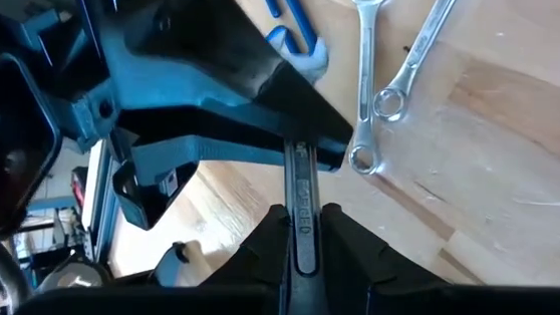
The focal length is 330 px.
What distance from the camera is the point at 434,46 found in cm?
19.6

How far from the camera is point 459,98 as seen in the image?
18.8 centimetres

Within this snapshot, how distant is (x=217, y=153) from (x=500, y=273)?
166 millimetres

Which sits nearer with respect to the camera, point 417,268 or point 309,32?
point 417,268

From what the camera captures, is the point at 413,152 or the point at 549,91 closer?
the point at 549,91

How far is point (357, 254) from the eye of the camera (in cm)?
7.1

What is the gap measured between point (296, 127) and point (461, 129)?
5.03 inches

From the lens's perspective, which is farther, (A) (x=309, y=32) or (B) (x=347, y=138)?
(A) (x=309, y=32)

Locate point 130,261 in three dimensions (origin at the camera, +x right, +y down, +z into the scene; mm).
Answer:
(-261, 182, 563)

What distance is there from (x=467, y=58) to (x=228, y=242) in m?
0.279

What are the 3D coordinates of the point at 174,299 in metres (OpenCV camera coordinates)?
(-0.011, 0.015, 0.034)

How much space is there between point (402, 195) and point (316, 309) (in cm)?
14.6

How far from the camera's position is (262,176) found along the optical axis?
31.1 centimetres

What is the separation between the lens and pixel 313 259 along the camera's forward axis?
9.2 centimetres

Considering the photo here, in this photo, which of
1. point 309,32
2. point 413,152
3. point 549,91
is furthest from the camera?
point 309,32

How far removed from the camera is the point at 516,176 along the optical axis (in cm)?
16.9

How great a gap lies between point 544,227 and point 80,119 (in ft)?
0.704

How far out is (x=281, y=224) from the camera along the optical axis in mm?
88

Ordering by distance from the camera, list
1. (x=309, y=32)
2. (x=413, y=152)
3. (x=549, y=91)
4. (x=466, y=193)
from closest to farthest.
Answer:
(x=549, y=91), (x=466, y=193), (x=413, y=152), (x=309, y=32)

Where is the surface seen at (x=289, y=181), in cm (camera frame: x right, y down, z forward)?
(0.3, 0.8, 10.6)

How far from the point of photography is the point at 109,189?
1.896 feet

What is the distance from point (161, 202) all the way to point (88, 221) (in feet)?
1.976

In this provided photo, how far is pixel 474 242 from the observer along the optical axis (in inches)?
7.25
